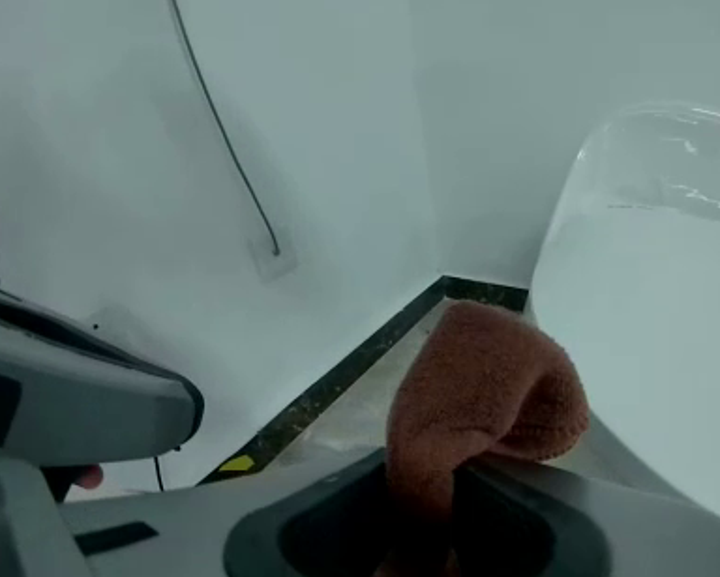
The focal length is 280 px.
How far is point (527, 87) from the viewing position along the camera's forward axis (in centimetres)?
57.2

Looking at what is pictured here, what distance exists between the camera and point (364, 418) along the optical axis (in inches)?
25.12

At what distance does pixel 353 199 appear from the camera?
691 mm

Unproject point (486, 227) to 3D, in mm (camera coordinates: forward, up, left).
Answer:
(834, 203, -396)

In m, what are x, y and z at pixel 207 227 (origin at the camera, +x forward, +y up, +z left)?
(0.475, 0.104, 0.262)

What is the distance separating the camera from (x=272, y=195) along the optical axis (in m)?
0.550

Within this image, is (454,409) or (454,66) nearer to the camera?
(454,409)

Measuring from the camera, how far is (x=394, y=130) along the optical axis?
74.0 centimetres

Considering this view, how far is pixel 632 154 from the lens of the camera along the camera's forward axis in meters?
0.283

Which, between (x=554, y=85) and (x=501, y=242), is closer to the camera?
(x=554, y=85)

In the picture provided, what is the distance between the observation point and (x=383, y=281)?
0.817 meters

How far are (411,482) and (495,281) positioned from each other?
0.925 m

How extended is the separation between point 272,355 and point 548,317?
1.806 feet

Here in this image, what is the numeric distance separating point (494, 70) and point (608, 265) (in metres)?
0.733

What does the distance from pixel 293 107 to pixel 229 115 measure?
13.5 cm

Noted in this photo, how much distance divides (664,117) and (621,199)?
16.1 cm

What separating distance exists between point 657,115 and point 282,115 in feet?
2.144

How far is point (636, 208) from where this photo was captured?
0.265 meters

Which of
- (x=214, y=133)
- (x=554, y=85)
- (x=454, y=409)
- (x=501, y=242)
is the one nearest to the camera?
(x=454, y=409)

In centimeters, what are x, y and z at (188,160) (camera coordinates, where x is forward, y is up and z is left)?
(43.1, 20.6, 28.4)

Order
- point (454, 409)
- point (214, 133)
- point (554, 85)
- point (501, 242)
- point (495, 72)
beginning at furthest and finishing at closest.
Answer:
point (501, 242) > point (495, 72) > point (554, 85) > point (214, 133) > point (454, 409)

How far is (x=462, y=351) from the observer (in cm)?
8.1

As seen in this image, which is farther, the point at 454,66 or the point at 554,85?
the point at 454,66
